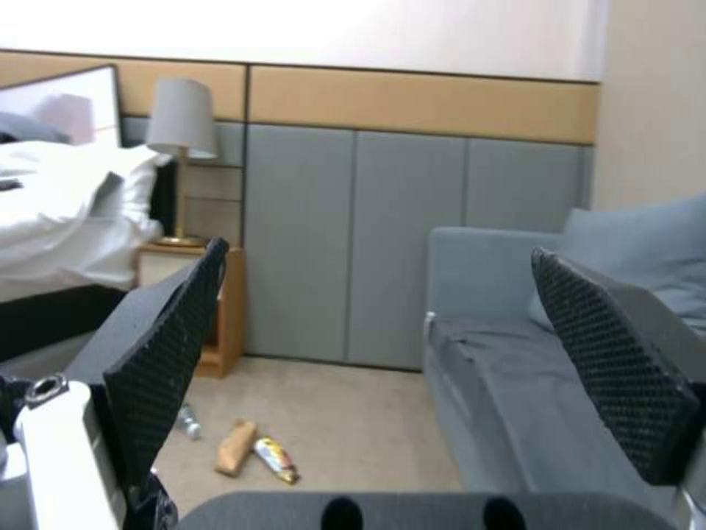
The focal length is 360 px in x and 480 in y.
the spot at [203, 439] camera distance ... 3.7 feet.
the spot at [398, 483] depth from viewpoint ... 3.3 feet.
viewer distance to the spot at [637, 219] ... 3.4 feet.
